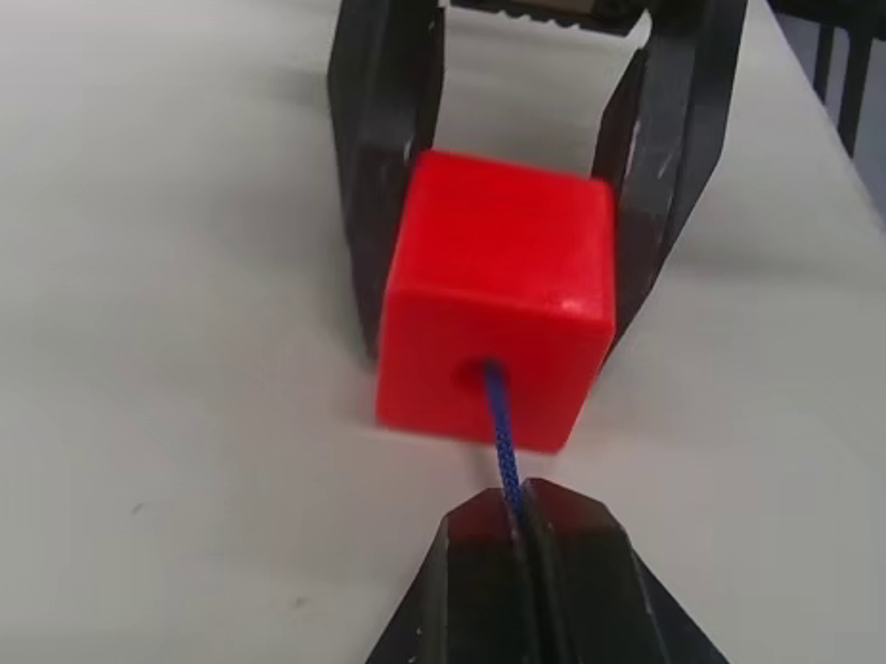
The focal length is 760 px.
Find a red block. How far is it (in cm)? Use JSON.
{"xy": [498, 299], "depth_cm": 9.3}
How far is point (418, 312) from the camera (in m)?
0.095
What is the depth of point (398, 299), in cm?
9.4
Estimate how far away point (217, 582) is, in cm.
9.7
